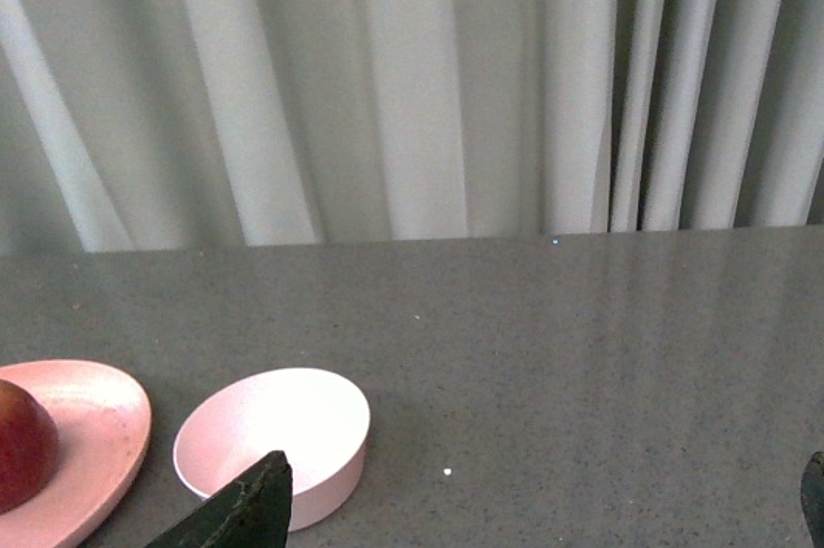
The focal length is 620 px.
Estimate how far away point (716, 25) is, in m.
0.592
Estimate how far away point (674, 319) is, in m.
0.575
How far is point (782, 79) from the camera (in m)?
0.637
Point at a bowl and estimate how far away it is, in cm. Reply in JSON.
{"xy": [304, 412], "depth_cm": 43.7}
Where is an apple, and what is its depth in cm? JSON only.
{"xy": [28, 432], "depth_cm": 37.8}
